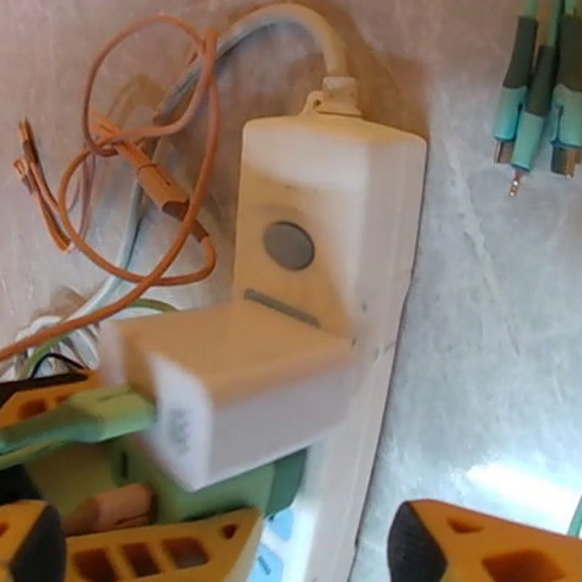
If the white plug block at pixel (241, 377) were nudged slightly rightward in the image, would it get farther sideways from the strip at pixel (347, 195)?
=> no
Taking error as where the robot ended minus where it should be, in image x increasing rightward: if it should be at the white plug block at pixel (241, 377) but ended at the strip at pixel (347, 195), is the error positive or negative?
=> positive
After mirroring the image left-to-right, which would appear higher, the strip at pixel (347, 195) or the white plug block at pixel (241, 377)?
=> the strip
